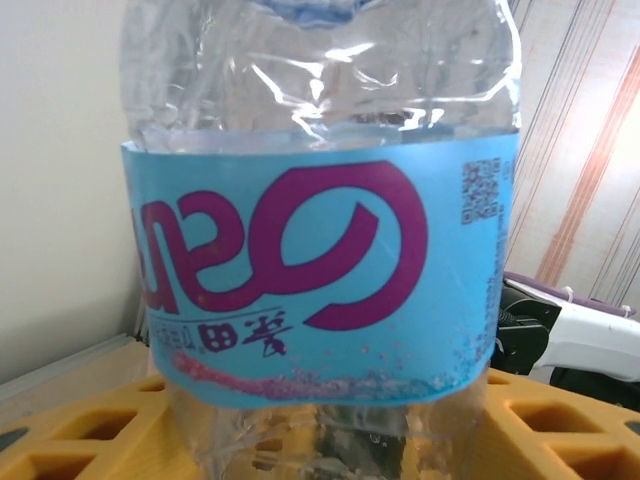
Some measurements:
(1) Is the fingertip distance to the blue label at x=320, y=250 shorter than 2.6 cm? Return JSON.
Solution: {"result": false}
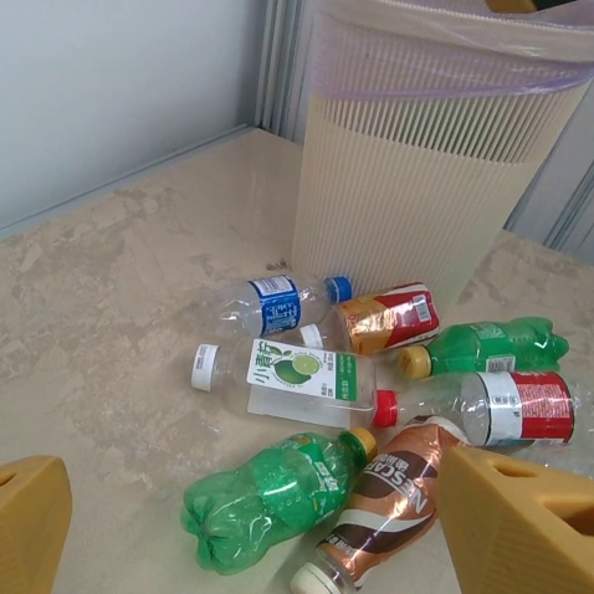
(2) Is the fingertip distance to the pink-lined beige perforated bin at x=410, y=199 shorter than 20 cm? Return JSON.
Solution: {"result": false}
